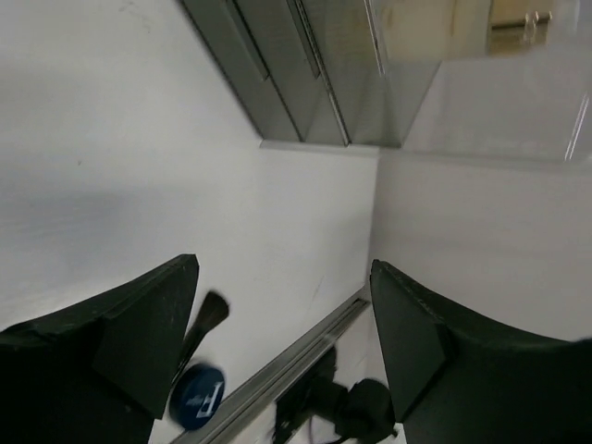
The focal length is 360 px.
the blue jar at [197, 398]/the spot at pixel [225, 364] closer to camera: The blue jar at [197, 398].
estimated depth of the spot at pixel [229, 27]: 287 mm.
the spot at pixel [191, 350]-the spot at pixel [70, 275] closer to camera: The spot at pixel [70, 275].
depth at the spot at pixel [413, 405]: 92 mm.
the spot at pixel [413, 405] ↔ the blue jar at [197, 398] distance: 308 mm.
